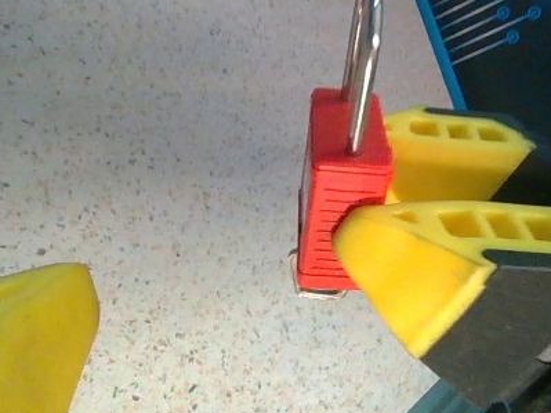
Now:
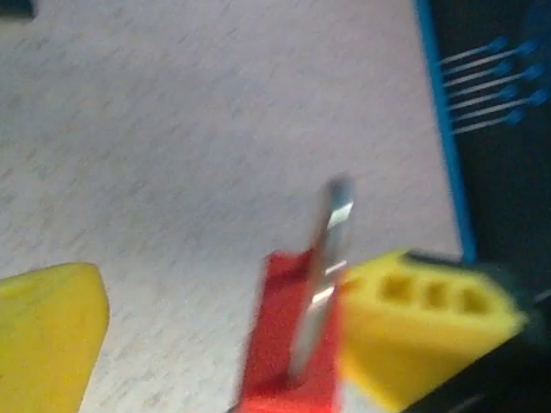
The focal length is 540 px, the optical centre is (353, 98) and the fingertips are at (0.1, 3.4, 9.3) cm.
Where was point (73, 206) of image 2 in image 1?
[72, 184]
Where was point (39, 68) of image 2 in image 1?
[9, 53]
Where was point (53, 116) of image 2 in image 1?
[33, 99]
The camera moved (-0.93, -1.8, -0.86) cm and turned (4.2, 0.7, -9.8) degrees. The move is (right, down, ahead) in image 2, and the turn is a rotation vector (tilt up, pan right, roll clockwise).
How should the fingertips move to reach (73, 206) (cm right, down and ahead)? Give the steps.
Match in image 1: (72, 184)
Lens distortion: small
Without the rotation = (72, 184) rotated by (-4.2, -0.7, 9.8) degrees = (46, 175)
Shift in y = 175 - 206 = -31 px
Pixels from centre = 175 - 98 = 77 px
Depth = (focal length * move down - pixels from centre * move ahead) / shift = (540 * (-1.8) - 77 * (-0.86)) / (-31) = (-972 - (-66.22)) / (-31) = -905.78 / (-31) = 29.2 cm
Right of the camera ~ -15.3 cm
Down from the camera ~ 5.9 cm
Offset = (right, down, depth) - fingertips = (-15.3, 5.9, 29.2) - (0.1, 3.4, 9.3) = (-15.4, 2.5, 19.9) cm
Between the fingers? no
